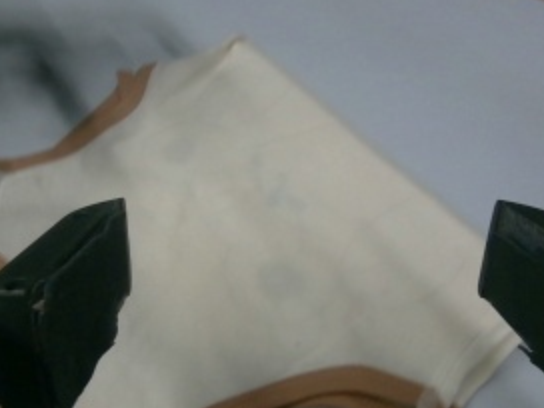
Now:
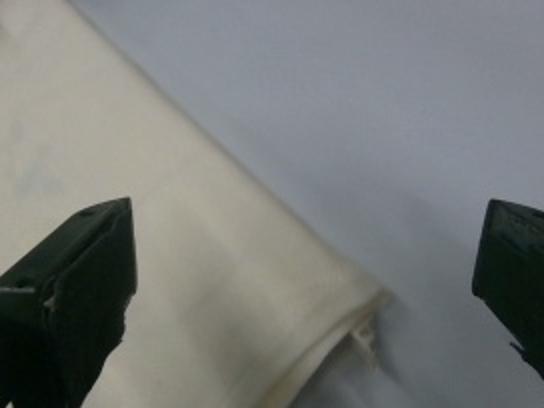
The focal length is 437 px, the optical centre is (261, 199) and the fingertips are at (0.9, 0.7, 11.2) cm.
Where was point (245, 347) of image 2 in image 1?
[466, 326]
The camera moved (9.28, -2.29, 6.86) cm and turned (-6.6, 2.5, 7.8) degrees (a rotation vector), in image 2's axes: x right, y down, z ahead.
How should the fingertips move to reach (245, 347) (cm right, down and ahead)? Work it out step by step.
Match in image 1: (466, 326)
Lens distortion: small
Corrected for the turn = (466, 326) rotated by (6.6, -2.5, -7.8) degrees = (450, 245)
Shift in x = 450 - 245 = 205 px
Pixels from centre = 450 - 261 = 189 px
Depth = (focal length · move right - pixels from centre · move ahead) / shift = (437 · 9.28 - 189 · 6.86) / 205 = (4055.36 - 1296.54) / 205 = 2758.82 / 205 = 13.5 cm
Right of the camera = (x - centre x) · depth / focal length = (245 - 261) · 13.5 / 437 = -0.5 cm
Down from the camera = (y - centre y) · depth / focal length = (347 - 199) · 13.5 / 437 = 4.6 cm
Offset = (right, down, depth) - fingertips = (-0.5, 4.6, 13.5) - (0.9, 0.7, 11.2) = (-1.4, 3.9, 2.3) cm
Would closing now pinch that exact spot? no
